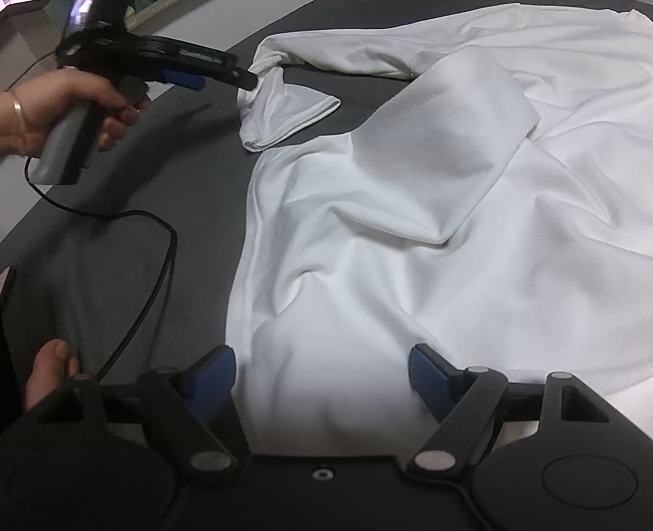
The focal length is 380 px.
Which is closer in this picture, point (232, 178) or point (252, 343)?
point (252, 343)

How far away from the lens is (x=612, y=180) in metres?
0.162

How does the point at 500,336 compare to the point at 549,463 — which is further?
the point at 500,336

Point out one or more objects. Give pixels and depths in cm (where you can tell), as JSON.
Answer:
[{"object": "black cable", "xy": [153, 297]}, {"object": "sleeve", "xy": [286, 106], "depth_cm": 32.4}, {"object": "white long-sleeved shirt", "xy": [418, 212], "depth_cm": 19.1}]

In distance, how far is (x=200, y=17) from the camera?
1.849 ft

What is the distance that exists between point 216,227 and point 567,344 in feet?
0.746

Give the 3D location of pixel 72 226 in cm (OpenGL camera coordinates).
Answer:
(-30.7, 4.7, -38.8)

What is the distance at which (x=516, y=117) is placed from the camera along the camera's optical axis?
0.178m

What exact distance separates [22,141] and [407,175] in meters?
0.285

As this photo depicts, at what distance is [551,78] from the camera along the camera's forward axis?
0.233m

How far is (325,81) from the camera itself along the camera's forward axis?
1.143 ft

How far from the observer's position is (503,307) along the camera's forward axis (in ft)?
0.496

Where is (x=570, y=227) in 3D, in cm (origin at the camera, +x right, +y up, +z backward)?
(11.7, 1.8, -15.7)

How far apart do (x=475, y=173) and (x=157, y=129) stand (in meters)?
0.436

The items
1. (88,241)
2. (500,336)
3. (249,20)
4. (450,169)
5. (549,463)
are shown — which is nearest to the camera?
(549,463)

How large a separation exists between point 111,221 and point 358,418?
0.323m

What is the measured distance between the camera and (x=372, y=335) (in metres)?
0.169

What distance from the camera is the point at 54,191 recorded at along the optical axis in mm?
508
